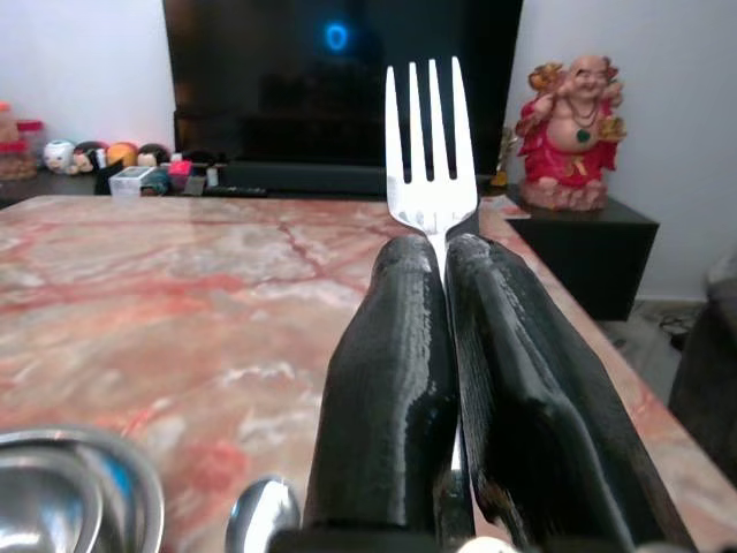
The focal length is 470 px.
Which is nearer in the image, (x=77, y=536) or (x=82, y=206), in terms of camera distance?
(x=77, y=536)

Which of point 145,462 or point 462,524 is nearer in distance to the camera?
point 462,524

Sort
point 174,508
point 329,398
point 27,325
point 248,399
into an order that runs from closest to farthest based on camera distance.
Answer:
point 329,398 < point 174,508 < point 248,399 < point 27,325

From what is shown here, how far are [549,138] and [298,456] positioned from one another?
4.495ft

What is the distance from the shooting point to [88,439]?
0.26 metres

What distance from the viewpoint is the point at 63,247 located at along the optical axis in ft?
2.07

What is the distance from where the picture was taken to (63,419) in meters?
0.33

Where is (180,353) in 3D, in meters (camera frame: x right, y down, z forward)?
(-0.166, 0.070, 0.410)

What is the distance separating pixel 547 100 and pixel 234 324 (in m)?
1.26

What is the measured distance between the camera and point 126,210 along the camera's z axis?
0.81 metres

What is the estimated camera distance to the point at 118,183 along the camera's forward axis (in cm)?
134.0

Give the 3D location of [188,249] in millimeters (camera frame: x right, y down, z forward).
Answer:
(-246, -33, 633)

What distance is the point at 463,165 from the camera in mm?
124

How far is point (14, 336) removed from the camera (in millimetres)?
429

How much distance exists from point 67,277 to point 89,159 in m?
1.27

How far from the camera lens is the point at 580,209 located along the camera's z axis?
1.45 metres

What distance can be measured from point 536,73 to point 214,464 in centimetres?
146.4

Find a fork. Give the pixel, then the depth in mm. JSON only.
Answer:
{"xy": [432, 205], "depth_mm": 118}
